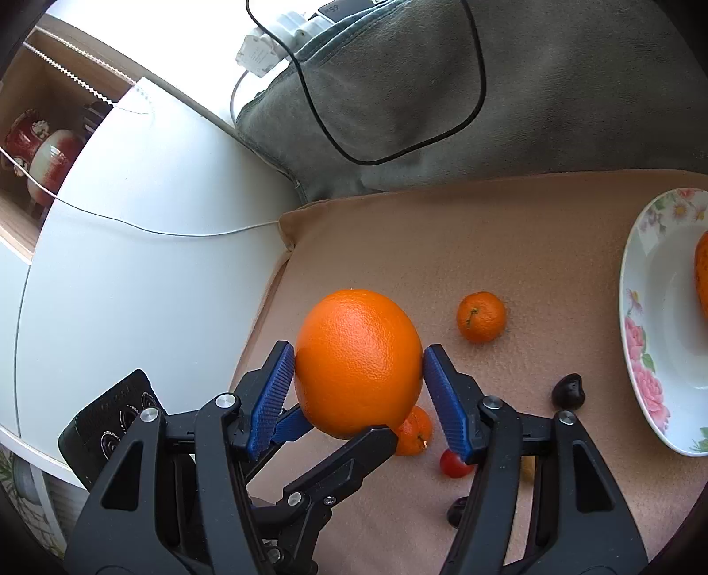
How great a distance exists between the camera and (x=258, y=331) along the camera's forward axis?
1.318 ft

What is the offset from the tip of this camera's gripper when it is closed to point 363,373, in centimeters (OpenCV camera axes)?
(0.2, 0.0, -2.9)

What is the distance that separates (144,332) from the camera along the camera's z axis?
284 millimetres

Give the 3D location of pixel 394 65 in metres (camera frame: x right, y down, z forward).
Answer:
(0.028, -0.156, 0.152)

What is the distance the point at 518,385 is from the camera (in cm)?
15.2

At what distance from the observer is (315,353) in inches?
4.24

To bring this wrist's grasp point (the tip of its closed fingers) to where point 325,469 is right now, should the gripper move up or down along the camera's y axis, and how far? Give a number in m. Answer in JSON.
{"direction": "down", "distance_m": 0.037}

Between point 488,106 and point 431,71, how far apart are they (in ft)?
0.157

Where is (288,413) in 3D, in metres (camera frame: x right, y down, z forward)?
(-0.040, 0.081, 0.146)

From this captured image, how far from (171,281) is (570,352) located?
0.438m

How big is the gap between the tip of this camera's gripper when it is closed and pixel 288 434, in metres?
0.074

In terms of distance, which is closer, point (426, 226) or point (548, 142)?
point (548, 142)

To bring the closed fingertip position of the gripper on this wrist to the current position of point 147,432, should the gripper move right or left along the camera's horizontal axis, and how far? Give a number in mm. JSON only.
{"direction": "left", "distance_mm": 60}

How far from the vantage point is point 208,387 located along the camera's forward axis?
353 millimetres

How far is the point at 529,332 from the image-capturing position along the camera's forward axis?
0.163 metres

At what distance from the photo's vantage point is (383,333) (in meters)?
0.109

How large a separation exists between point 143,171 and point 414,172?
13.73 inches

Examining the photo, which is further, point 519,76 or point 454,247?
point 454,247

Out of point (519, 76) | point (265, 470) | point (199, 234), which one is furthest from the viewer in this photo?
point (199, 234)

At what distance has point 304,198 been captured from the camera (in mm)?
396

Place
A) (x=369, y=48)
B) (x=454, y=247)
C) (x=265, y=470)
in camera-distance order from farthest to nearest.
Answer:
(x=265, y=470) > (x=454, y=247) > (x=369, y=48)

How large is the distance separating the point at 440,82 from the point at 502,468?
0.221 m

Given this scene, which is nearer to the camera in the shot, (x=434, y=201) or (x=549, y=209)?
(x=549, y=209)

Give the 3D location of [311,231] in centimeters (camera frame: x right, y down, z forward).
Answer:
(-6.8, -7.3, 40.8)

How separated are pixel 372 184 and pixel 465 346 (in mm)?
223

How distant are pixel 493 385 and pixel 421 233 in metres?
0.166

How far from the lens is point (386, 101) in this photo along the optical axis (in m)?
0.188
